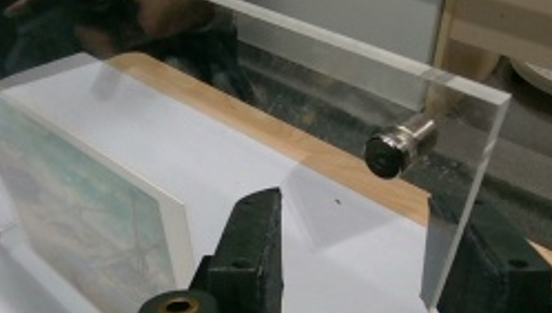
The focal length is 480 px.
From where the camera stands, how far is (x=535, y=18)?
118.3 cm

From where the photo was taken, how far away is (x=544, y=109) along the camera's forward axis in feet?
5.350

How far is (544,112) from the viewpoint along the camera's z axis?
5.322ft

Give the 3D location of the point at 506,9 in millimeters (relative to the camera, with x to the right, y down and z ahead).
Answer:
(593, -376, 1223)

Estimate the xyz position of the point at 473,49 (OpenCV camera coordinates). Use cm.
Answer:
(65.1, -35.0, 156.8)

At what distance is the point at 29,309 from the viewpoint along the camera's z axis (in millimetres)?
328

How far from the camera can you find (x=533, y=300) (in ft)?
0.229

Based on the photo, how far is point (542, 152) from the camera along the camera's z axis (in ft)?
4.732

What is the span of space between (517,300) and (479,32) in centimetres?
138.1

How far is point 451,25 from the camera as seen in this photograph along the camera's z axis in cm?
134.7

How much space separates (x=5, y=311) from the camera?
328 millimetres

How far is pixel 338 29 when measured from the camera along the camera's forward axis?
1.560 m

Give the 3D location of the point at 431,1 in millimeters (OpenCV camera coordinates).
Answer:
(423, -421, 1314)
